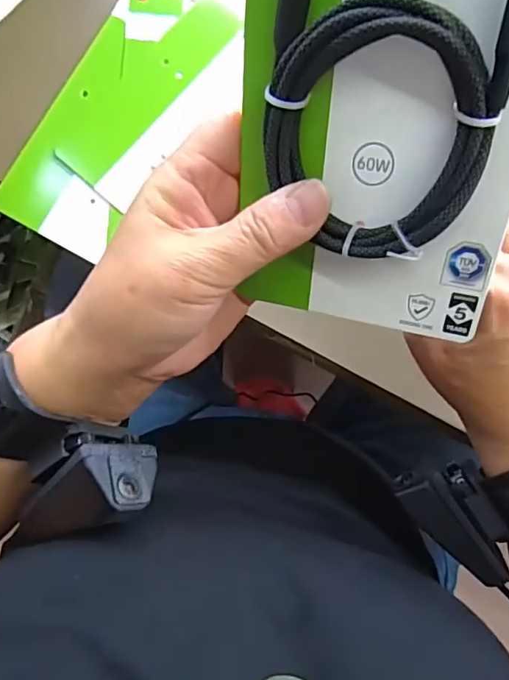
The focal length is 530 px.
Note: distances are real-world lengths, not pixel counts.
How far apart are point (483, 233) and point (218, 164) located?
101mm

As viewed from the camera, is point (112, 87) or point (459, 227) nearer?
point (459, 227)

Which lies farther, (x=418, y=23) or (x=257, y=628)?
(x=257, y=628)

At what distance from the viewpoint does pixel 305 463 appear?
0.395 m

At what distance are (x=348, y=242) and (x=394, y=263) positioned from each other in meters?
0.023

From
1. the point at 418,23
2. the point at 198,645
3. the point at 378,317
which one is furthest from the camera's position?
the point at 378,317

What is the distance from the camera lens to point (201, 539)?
0.731 feet

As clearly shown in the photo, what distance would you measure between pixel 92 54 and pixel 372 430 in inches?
15.00

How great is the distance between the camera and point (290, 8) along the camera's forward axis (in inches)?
6.81

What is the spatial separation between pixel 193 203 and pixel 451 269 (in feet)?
0.326

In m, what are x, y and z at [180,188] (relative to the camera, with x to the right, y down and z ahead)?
(-0.027, -0.056, 0.199)

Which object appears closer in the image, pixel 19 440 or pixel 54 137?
pixel 19 440

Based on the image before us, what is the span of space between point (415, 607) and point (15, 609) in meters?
0.152

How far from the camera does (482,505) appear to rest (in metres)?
0.260

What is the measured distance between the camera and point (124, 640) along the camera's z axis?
171 mm

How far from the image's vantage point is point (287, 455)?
1.304 feet

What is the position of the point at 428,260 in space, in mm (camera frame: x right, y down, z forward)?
(66, -30, 200)

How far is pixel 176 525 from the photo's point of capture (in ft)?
0.753

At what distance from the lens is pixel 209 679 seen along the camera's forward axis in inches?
6.81

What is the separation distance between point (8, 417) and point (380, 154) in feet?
0.569

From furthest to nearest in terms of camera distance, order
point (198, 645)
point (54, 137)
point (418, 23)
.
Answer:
1. point (54, 137)
2. point (198, 645)
3. point (418, 23)

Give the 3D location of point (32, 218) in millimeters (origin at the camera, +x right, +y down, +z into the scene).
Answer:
(-126, -69, 312)

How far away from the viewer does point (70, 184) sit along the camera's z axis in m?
0.315
